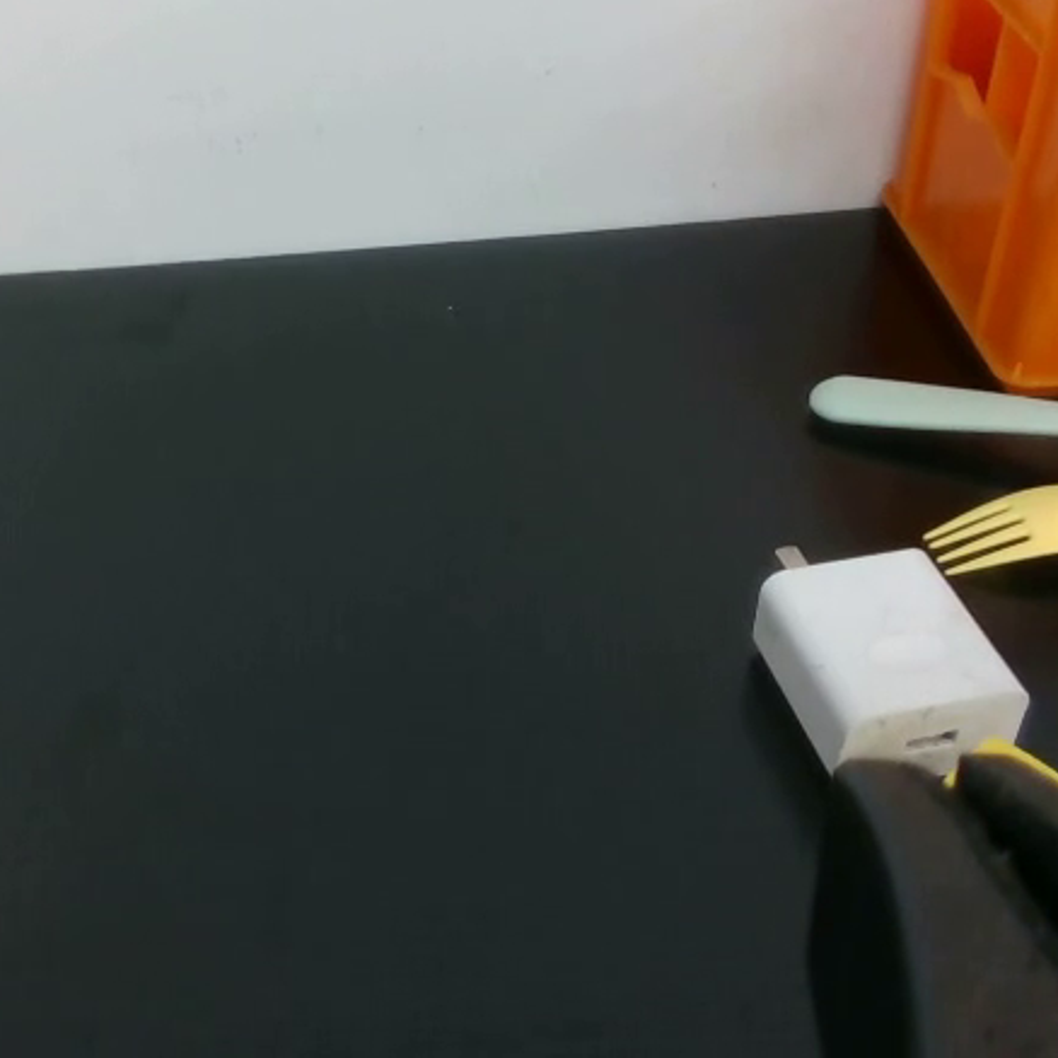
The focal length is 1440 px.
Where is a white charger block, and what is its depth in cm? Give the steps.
Location: (887, 672)
Edges: (794, 713), (969, 614)
Span in the image = √((969 - 794)² + (713 - 614)²) = 201 px
Actual span ≈ 4.8 cm
Depth = focal length × actual span / span in the image = 1440 × 4.8 / 201 = 34.4 cm
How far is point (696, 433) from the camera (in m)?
0.462
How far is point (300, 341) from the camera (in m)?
0.516
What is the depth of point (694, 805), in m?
0.351
